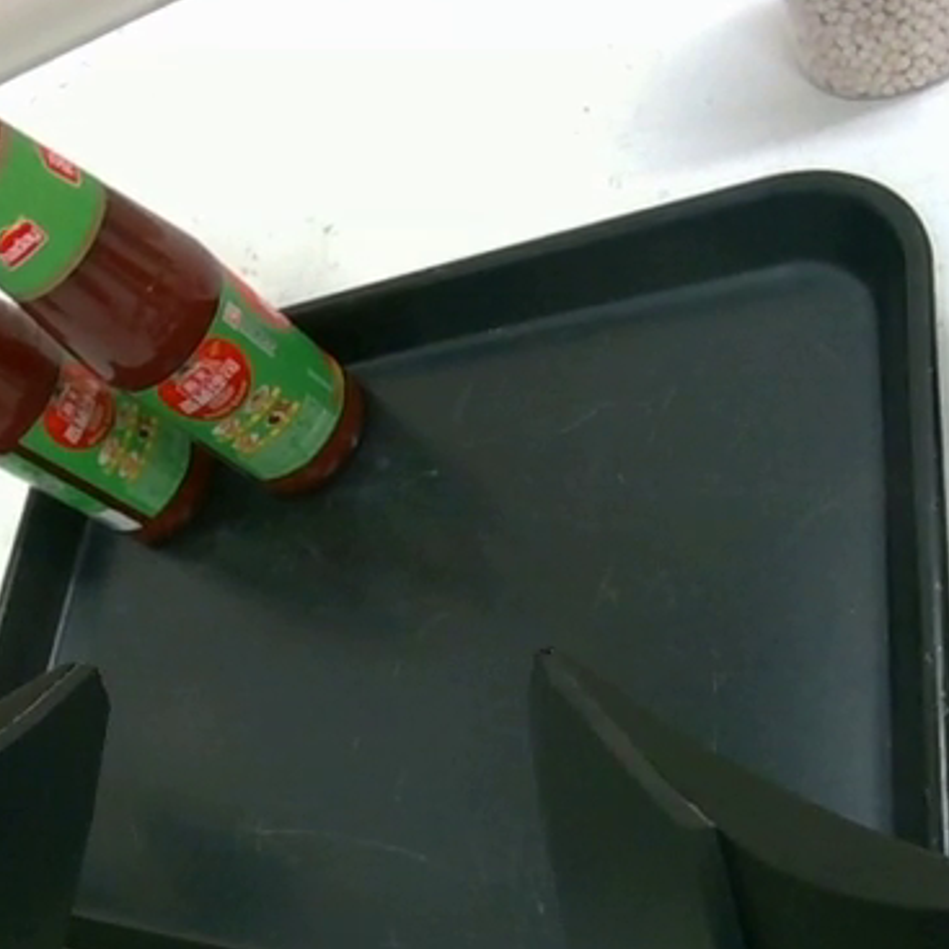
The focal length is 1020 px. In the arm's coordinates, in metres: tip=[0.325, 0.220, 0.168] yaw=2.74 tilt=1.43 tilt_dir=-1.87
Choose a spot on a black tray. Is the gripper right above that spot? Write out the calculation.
Black tray: pixel (650, 456)
Where the gripper would land: (667, 867)
Gap right in the image ≈ 0.016 m
Gap up in the image ≈ 0.115 m
Image right, in the arm's axes = (cos(yaw), sin(yaw)) = (cos(2.74), sin(2.74)) = (-0.920, 0.391)
Image up, in the arm's axes = (-sin(yaw), cos(yaw)) = (-0.391, -0.920)
Move = gap right × image right + gap up × image up = 0.016 × (-0.920, 0.391) + 0.115 × (-0.391, -0.920) = (-0.060, -0.100) m
Target = tip + move = (0.325, 0.220) + (-0.060, -0.100) = (0.265, 0.120) m
Length of the move = √((-0.060)² + (-0.100)²) = 0.117 m
Lined up (within 0.02 m)? 0.117 ≥ 0.02, so no
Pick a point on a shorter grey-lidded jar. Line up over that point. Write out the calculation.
Shorter grey-lidded jar: pixel (898, 3)
Where the gripper would land: (667, 867)
Gap right in the image ≈ 0.114 m
Gap up in the image ≈ 0.204 m
Image right, in the arm's axes = (cos(yaw), sin(yaw)) = (cos(2.74), sin(2.74)) = (-0.920, 0.391)
Image up, in the arm's axes = (-sin(yaw), cos(yaw)) = (-0.391, -0.920)
Move = gap right × image right + gap up × image up = 0.114 × (-0.920, 0.391) + 0.204 × (-0.391, -0.920) = (-0.185, -0.143) m
Target = tip + move = (0.325, 0.220) + (-0.185, -0.143) = (0.140, 0.077) m
Length of the move = √((-0.185)² + (-0.143)²) = 0.234 m
Lined up already (within 0.02 m)? 0.234 ≥ 0.02, so no
